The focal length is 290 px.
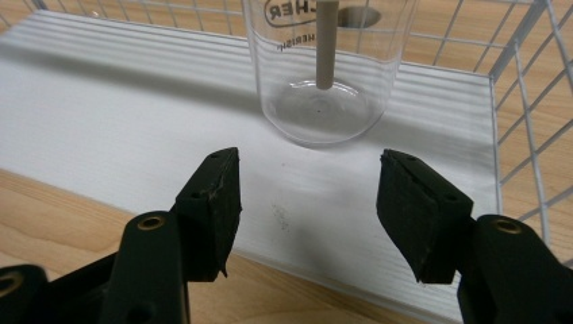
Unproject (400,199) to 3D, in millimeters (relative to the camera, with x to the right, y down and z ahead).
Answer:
(35, 11, 89)

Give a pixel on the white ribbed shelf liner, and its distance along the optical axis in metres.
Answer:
(102, 87), 0.205 metres

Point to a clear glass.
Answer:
(326, 66)

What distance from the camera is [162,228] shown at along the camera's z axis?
2.60 inches

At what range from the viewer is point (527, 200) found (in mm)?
154

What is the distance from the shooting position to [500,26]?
168 millimetres

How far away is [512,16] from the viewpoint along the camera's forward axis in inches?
9.96

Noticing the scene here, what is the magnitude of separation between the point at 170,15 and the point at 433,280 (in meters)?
0.311

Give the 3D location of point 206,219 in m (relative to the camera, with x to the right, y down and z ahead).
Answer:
(-0.020, 0.014, 0.073)

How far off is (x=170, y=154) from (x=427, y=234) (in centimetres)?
13.8

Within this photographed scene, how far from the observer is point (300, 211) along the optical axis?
14.1cm

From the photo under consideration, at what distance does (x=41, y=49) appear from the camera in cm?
23.8

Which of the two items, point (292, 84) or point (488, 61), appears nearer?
point (292, 84)

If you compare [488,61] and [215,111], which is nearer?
[215,111]

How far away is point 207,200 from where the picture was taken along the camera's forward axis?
7.2 centimetres

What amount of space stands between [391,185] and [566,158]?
0.480 ft

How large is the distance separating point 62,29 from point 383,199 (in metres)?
0.304

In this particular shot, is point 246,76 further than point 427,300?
Yes

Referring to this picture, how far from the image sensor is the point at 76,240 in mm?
157
